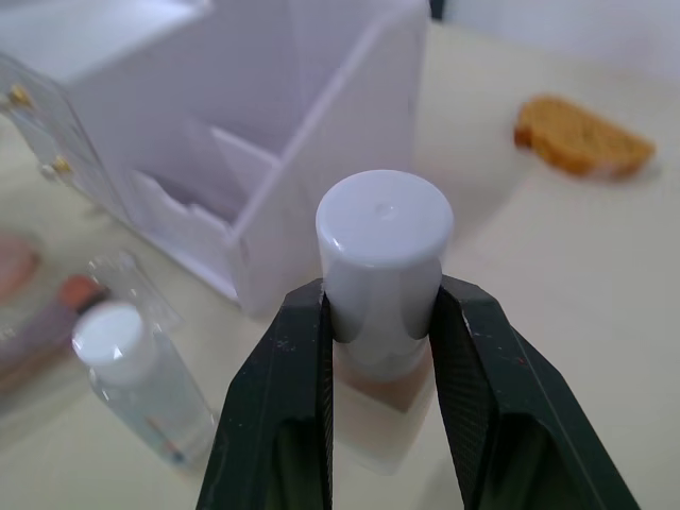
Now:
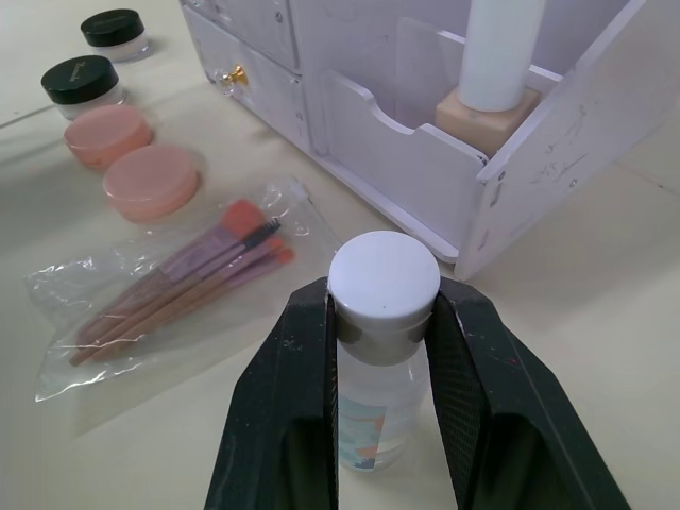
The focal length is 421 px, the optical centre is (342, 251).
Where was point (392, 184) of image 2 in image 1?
[192, 247]
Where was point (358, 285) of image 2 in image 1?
[89, 344]
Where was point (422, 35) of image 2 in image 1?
[200, 131]
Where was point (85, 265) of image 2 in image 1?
out of view
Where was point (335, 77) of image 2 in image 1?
[131, 172]
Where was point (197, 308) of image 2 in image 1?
[34, 374]
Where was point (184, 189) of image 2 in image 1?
[18, 273]
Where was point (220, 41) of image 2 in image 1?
[40, 138]
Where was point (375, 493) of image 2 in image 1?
[181, 484]
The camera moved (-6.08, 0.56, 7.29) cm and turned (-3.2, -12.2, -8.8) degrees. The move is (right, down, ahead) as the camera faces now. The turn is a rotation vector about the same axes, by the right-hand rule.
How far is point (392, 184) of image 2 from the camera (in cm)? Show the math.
Same point in image 1: (192, 247)
Lens distortion: small
Without the rotation = (192, 247) rotated by (3.2, 12.2, 8.8) degrees = (291, 209)
Parallax in x = 291 − 392 = -101 px
Pixels from centre = 291 − 342 = -51 px
Depth = (focal length × move right − pixels from centre × move ahead) ÷ parallax = (421 × (-6.08) − (-51) × 7.29) ÷ (-101) = (-2559.68 − (-371.79)) ÷ (-101) = -2187.89 ÷ (-101) = 21.7 cm
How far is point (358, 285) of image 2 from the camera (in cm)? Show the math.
Same point in image 1: (89, 344)
Lens distortion: small
Without the rotation = (89, 344) rotated by (3.2, 12.2, 8.8) degrees = (192, 283)
Parallax in x = 192 − 358 = -166 px
Pixels from centre = 192 − 342 = -150 px
Depth = (focal length × move right − pixels from centre × move ahead) ÷ parallax = (421 × (-6.08) − (-150) × 7.29) ÷ (-166) = (-2559.68 − (-1093.5)) ÷ (-166) = -1466.18 ÷ (-166) = 8.8 cm
